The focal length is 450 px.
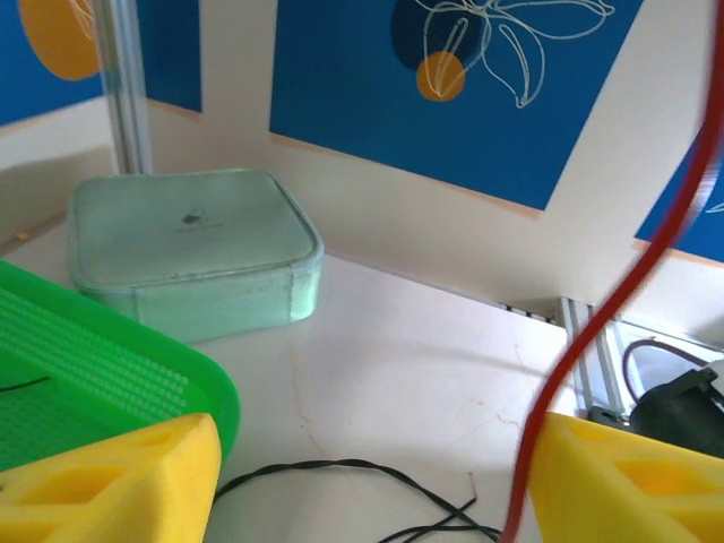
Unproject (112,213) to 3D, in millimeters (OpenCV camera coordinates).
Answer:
(-279, -64, 492)

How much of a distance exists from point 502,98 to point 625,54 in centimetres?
13.7

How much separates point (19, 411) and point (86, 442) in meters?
0.069

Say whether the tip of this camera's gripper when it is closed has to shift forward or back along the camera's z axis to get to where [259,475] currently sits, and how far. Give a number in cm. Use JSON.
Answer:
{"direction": "forward", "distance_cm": 28.5}

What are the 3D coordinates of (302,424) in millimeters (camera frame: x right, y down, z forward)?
(-58, 148, 426)

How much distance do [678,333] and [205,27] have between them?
31.98 inches

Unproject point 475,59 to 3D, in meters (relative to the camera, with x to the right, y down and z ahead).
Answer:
(0.138, -0.259, 0.542)

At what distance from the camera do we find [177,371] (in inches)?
13.65

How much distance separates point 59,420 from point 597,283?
0.679 meters

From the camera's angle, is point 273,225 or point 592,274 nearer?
point 273,225

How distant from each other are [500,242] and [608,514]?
0.625 metres

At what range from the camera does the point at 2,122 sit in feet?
1.731

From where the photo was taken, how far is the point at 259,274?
46.5 centimetres

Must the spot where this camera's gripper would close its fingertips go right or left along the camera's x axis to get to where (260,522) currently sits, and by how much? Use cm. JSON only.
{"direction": "left", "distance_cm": 8.2}

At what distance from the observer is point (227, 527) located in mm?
342

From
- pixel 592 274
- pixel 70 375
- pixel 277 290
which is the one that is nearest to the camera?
pixel 70 375

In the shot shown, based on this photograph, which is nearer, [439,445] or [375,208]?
[439,445]

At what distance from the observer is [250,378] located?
0.458m

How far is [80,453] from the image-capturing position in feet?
0.246

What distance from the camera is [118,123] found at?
69.2cm

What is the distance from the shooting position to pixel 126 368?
366mm

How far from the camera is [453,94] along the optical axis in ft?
1.868

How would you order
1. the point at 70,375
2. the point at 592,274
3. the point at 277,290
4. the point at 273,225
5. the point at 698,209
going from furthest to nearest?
the point at 592,274
the point at 698,209
the point at 273,225
the point at 277,290
the point at 70,375

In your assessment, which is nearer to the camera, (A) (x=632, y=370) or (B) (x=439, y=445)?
(B) (x=439, y=445)

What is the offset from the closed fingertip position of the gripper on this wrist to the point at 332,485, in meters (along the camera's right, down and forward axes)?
(-0.028, 0.151, 0.290)

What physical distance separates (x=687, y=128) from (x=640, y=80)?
0.268 ft

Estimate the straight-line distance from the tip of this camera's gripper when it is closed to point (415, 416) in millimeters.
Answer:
385
